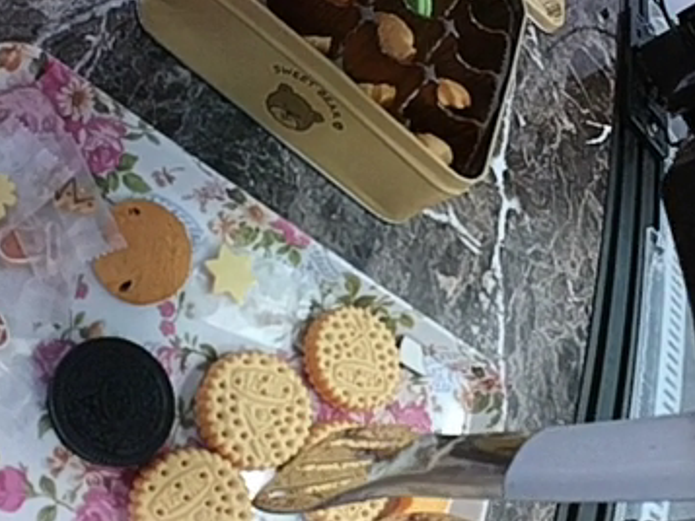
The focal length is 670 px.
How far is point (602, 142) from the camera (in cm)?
53.4
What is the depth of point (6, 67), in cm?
23.3
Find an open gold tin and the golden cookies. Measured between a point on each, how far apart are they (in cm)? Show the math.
Open gold tin: at (267, 39), depth ≈ 27.7 cm
Golden cookies: at (254, 409), depth ≈ 24.8 cm
Gap in the image plane ≈ 14.9 cm
Depth gap = 27.7 - 24.8 = 2.9 cm
Straight-line distance = √(gap in the image plane² + depth gap²) = √(14.9² + 2.9²) = 15.2 cm
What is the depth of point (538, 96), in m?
0.490
